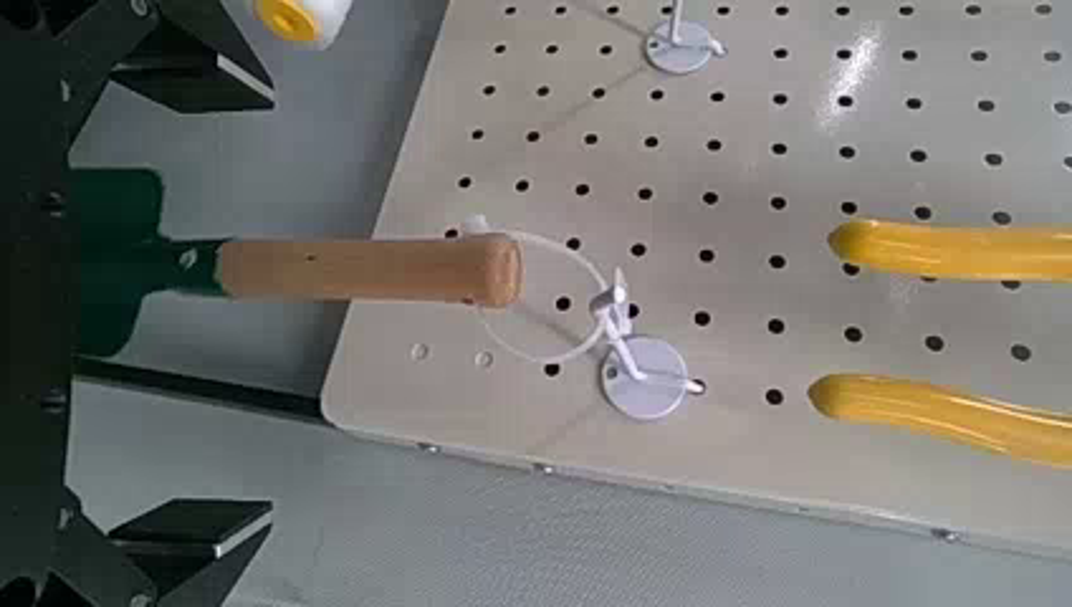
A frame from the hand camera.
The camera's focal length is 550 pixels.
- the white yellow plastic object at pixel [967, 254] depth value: 0.123m
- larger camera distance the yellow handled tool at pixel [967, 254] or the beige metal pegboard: the beige metal pegboard
